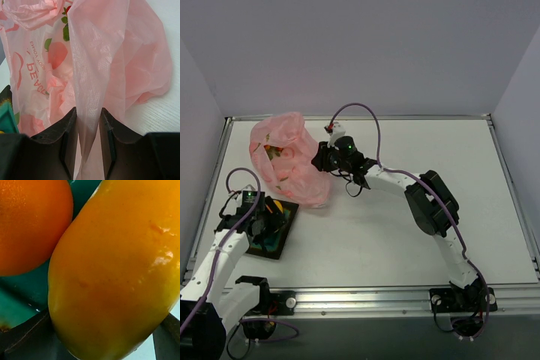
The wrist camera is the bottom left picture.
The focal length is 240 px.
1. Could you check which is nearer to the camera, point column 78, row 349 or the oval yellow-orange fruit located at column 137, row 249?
oval yellow-orange fruit located at column 137, row 249
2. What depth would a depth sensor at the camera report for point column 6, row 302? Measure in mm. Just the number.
173
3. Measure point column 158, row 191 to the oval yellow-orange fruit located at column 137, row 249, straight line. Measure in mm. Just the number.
24
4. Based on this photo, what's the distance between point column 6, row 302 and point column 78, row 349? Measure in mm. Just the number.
79
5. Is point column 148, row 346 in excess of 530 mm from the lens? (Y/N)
N
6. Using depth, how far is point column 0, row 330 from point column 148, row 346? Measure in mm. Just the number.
136
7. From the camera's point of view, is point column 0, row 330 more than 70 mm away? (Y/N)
Y
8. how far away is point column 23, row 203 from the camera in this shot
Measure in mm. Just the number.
108
